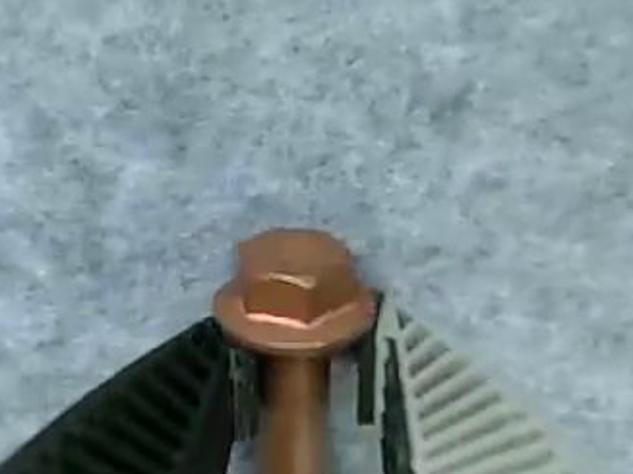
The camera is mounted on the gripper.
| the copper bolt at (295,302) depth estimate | 0.118m |
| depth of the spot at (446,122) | 0.144m |
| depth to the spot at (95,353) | 0.155m |
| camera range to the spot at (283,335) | 0.118m |
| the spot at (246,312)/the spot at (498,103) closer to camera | the spot at (246,312) |
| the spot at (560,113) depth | 0.143m |
